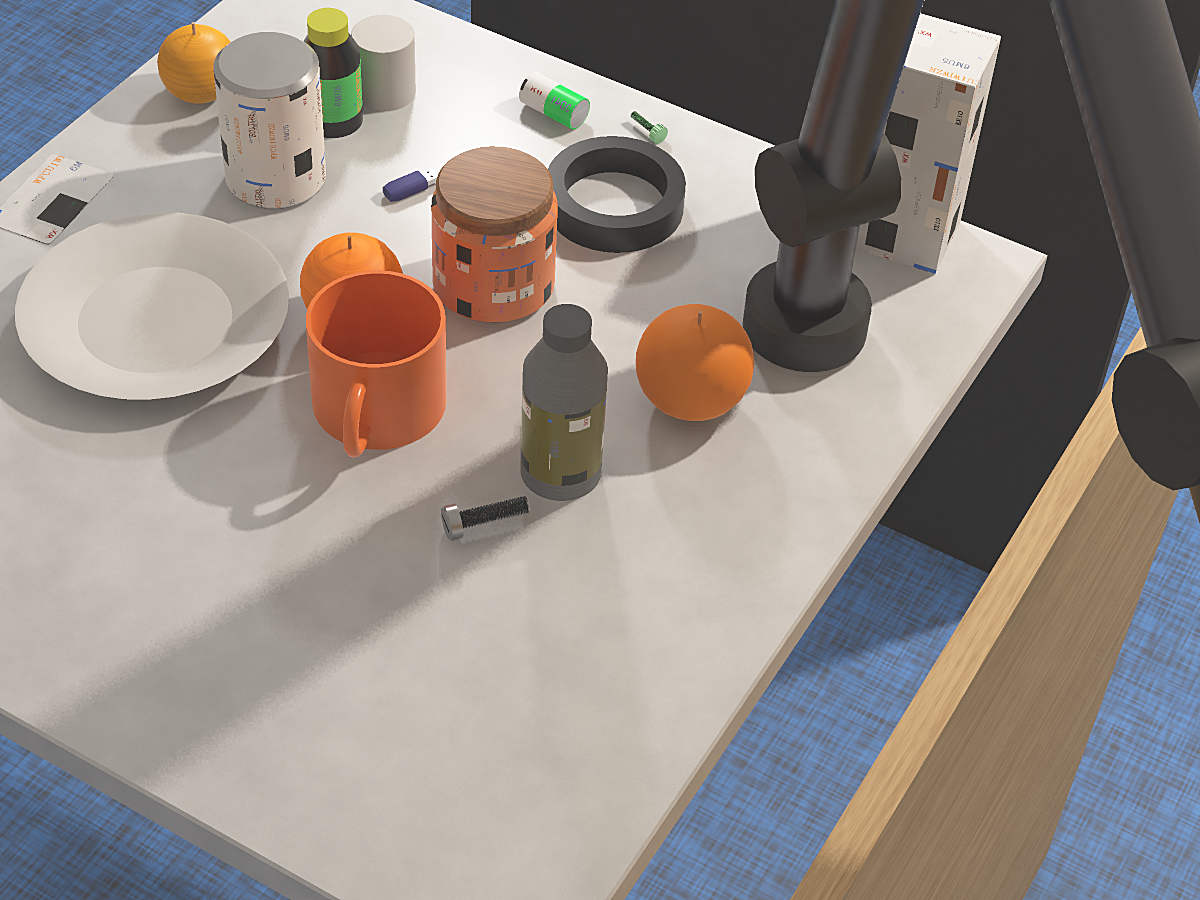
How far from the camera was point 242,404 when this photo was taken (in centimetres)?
146.7

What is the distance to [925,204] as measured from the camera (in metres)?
1.542

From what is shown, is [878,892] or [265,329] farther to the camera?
[265,329]

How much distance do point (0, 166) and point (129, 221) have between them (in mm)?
1222

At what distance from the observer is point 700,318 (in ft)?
4.688

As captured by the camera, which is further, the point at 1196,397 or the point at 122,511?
the point at 122,511

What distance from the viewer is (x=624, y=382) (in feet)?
4.909

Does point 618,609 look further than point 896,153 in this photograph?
No

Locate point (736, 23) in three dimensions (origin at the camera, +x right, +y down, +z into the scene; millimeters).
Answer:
(126, -394, 2020)

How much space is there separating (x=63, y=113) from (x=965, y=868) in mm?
1763

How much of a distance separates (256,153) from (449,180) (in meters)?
0.163

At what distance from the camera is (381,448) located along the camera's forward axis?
4.737 ft

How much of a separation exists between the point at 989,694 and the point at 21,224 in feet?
2.640

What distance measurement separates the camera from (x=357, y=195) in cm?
161.4

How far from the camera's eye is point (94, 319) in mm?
1509

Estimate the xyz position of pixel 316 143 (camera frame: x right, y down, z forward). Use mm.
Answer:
(-205, -221, 1577)

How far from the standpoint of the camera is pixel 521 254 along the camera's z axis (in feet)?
4.859

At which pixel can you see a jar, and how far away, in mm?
(494, 234), 1466 mm

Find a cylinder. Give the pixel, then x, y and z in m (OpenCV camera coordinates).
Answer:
(386, 61), at (-0.161, -0.293, 1.647)
